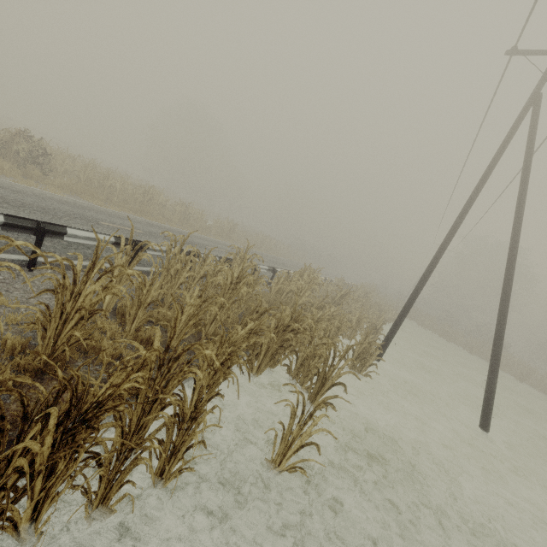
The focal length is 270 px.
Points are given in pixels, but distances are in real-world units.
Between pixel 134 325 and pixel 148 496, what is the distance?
2.52 m

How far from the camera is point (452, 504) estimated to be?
532 centimetres

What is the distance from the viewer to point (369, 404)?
776 cm

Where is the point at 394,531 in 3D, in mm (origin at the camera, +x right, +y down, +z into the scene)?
(1819, 3875, 4113)

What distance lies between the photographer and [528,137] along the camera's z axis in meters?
9.21

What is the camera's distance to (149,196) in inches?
697

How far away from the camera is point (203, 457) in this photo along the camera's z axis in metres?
3.77

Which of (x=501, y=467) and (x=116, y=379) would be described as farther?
(x=501, y=467)

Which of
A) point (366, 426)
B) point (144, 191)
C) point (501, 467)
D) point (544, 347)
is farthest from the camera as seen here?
point (544, 347)

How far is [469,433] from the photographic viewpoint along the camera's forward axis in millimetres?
9273

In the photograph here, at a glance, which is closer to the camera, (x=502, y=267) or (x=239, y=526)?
(x=239, y=526)

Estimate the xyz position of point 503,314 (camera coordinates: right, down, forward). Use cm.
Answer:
(752, 133, 893)

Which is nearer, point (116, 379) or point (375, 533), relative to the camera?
point (116, 379)

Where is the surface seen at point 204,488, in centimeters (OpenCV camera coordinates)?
(-85, 266, 339)

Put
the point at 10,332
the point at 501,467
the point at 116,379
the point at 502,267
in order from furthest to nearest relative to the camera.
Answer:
the point at 502,267
the point at 501,467
the point at 10,332
the point at 116,379
